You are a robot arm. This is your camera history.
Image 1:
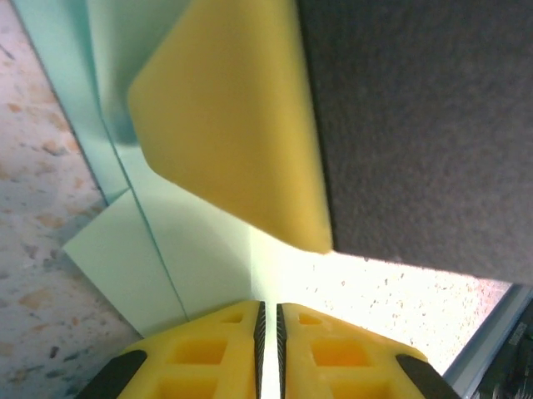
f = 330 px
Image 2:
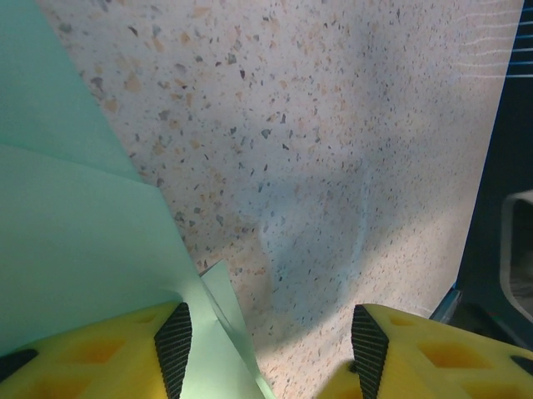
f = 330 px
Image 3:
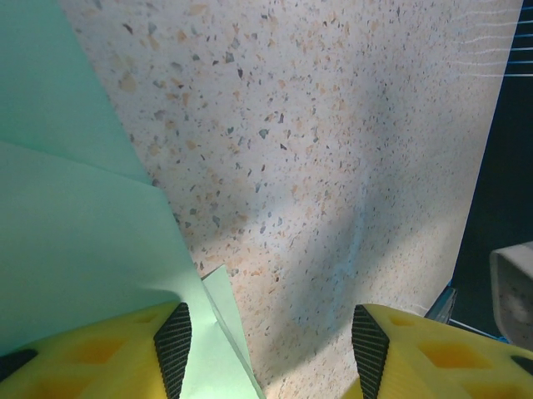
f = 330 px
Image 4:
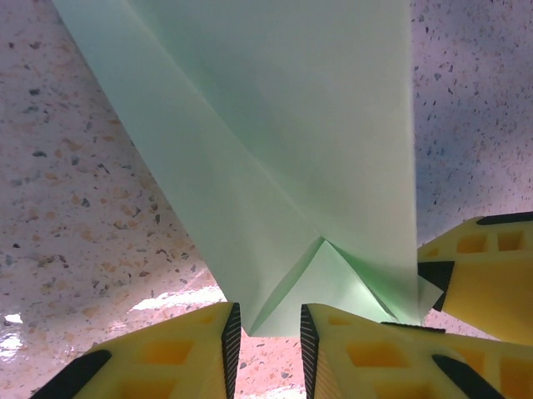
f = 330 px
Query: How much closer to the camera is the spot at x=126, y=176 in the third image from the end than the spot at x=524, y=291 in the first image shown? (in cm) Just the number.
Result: 28.0
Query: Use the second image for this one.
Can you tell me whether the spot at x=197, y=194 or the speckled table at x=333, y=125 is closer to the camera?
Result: spot at x=197, y=194
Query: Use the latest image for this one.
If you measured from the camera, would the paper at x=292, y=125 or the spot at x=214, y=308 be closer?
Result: spot at x=214, y=308
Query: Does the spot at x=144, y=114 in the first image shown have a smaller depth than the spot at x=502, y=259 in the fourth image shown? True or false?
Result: true
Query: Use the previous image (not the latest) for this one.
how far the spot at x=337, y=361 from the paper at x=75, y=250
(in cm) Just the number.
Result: 19.0
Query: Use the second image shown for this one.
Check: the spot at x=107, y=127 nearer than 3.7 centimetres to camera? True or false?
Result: false
